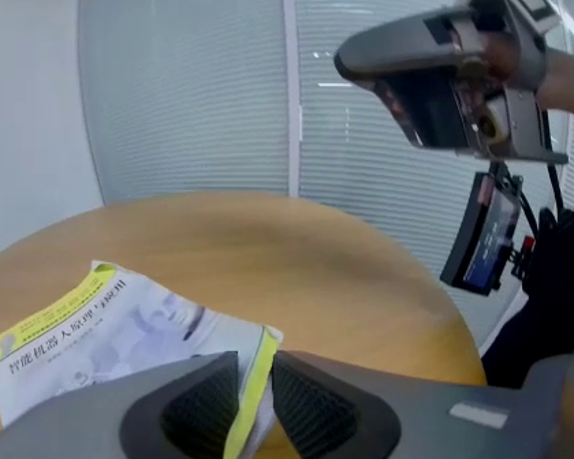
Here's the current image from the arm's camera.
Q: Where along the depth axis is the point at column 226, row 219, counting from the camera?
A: Close to 453 mm.
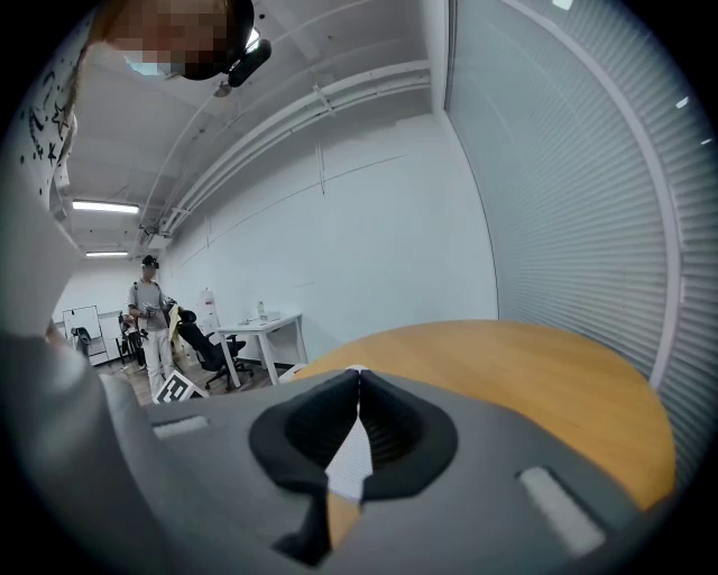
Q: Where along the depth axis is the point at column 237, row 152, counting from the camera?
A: Close to 1479 mm.
